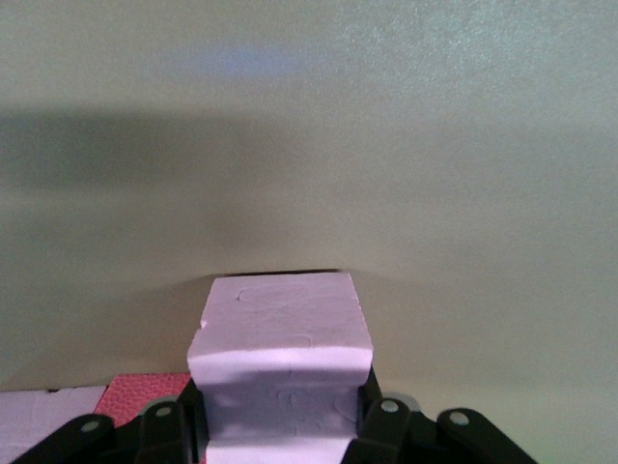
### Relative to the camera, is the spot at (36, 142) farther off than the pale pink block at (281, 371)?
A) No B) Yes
B

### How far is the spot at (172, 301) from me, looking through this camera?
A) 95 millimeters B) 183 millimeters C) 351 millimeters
B

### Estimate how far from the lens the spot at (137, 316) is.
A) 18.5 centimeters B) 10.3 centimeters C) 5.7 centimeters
A

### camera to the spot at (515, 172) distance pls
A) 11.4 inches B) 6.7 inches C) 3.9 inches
B

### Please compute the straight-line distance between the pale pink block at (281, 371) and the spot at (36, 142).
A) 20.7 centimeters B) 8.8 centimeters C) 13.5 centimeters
C

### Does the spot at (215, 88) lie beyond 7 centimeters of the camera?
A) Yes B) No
A

